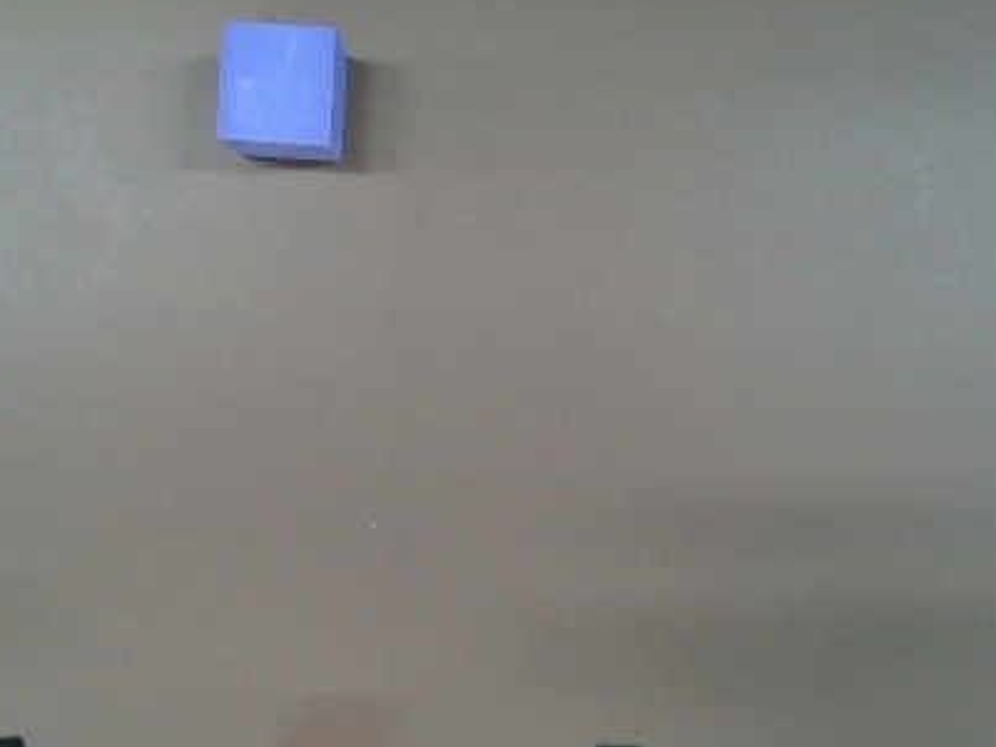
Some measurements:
Can you tell how far the blue block is from the camera? Use cm. Answer in JSON.
=> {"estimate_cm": 49.5}
Is the blue block's width under 3.9 centimeters? Answer in JSON.
=> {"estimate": false}
